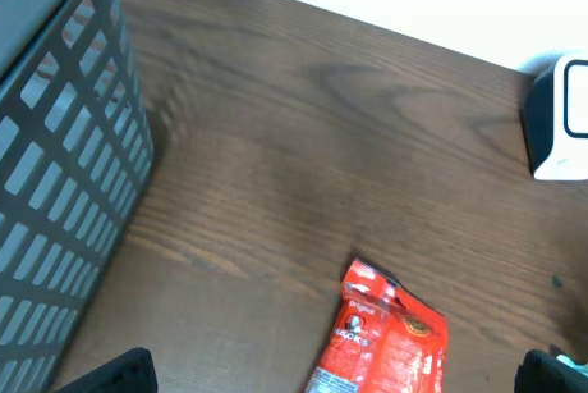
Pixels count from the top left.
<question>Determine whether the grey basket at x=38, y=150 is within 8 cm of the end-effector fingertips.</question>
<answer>No</answer>
